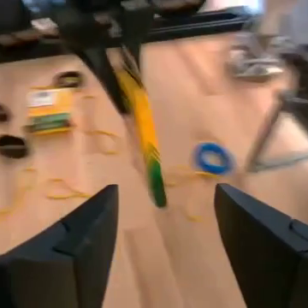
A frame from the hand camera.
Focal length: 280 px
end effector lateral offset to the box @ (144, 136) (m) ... left by 0.012
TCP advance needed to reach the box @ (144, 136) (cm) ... 9.5
